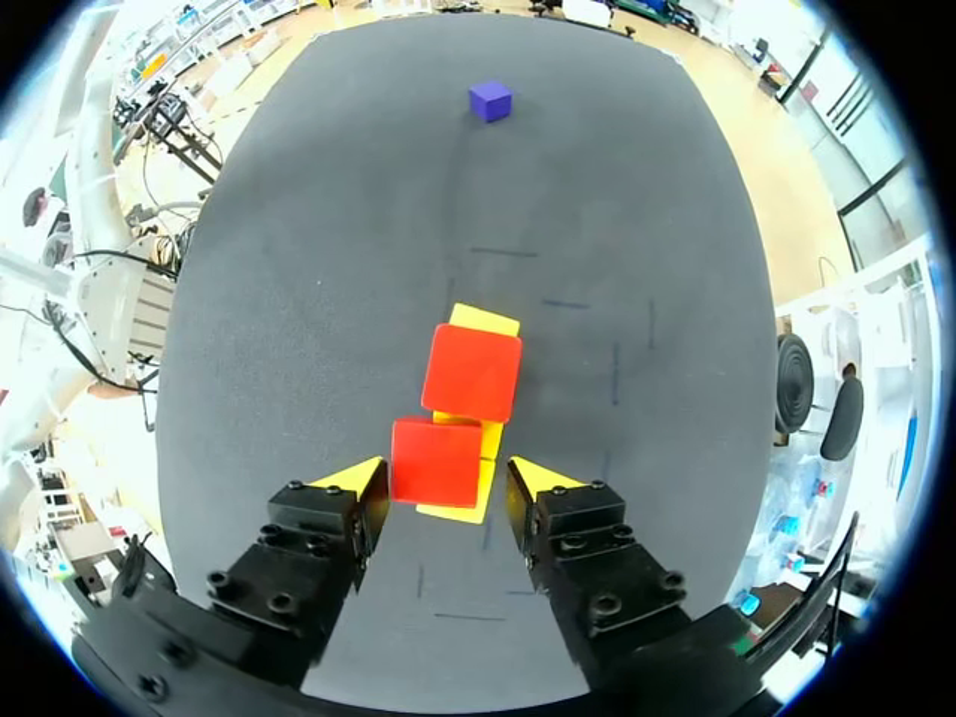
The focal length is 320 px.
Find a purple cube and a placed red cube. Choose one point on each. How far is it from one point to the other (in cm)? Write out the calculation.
Purple cube: pixel (489, 96), depth ~ 22.7 cm
Placed red cube: pixel (472, 365), depth ~ 10.5 cm
Difference across the image ~ 24.4 cm
Depth difference = 22.7 - 10.5 = 12.2 cm
Total distance = sqrt(difference across the image**2 + depth difference**2) = sqrt(24.4**2 + 12.2**2) = 27.3 cm
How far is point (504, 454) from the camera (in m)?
0.212
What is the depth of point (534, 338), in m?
0.222
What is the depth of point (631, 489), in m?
0.199
